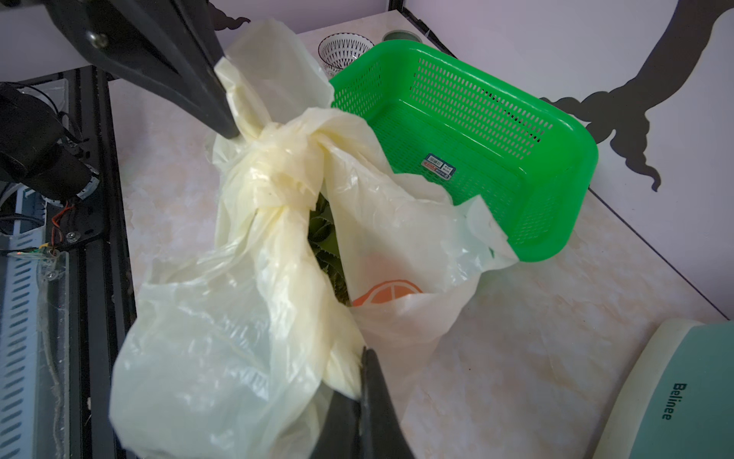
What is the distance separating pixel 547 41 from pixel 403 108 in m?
0.27

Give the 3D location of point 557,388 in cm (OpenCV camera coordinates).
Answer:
(24.4, 19.0, 31.3)

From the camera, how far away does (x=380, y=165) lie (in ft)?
0.47

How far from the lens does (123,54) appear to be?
0.374 ft

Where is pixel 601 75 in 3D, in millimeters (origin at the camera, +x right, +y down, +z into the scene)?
(394, -217, 413)

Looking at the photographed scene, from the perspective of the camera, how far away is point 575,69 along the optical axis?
0.44m

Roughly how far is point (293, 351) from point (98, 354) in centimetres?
38.3

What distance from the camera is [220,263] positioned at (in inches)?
4.20

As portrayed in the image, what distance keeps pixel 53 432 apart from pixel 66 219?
0.827 ft

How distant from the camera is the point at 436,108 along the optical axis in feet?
1.61

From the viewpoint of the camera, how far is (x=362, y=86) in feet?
1.46

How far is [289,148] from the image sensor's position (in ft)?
0.35

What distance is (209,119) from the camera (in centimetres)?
11.9

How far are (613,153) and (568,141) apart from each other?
0.13 m

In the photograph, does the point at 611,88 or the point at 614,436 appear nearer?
the point at 614,436

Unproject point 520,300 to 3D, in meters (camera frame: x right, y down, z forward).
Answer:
(0.226, 0.104, 0.359)

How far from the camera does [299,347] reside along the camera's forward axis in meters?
0.08

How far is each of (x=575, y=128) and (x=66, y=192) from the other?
74.1 cm

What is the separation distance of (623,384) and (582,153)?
0.28 m

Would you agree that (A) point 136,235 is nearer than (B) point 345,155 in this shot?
No

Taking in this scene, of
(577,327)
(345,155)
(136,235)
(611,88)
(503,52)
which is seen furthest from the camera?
(503,52)

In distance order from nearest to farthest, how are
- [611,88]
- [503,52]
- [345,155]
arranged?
1. [345,155]
2. [611,88]
3. [503,52]
